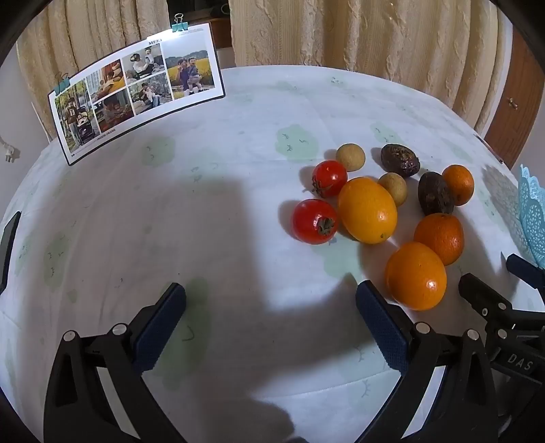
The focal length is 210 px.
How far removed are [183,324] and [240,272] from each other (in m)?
0.046

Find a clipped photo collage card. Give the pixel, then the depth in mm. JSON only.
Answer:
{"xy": [136, 99], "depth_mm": 226}

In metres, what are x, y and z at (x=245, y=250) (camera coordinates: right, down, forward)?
(-0.015, 0.016, 0.128)

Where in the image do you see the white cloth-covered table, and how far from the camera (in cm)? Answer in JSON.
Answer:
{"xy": [238, 143], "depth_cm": 19.8}

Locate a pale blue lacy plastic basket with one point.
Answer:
(533, 214)

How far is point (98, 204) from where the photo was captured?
15.8cm

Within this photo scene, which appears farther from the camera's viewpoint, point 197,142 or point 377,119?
point 377,119

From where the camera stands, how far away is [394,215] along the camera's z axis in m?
0.112

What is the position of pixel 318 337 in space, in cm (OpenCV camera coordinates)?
(2.5, 5.9, 9.7)

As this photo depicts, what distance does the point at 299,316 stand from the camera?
0.342 ft

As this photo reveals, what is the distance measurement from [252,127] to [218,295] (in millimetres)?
183

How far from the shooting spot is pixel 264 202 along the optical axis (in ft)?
0.495

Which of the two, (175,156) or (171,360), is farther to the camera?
(175,156)

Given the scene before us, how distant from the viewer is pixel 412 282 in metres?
0.087

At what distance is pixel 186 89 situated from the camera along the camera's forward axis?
255 mm

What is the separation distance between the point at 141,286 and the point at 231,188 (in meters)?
0.098

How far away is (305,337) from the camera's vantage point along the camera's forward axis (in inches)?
3.84

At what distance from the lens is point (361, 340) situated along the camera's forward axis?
94mm

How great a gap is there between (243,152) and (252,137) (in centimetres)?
2.8

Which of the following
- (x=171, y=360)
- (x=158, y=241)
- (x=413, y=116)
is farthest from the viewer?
(x=413, y=116)
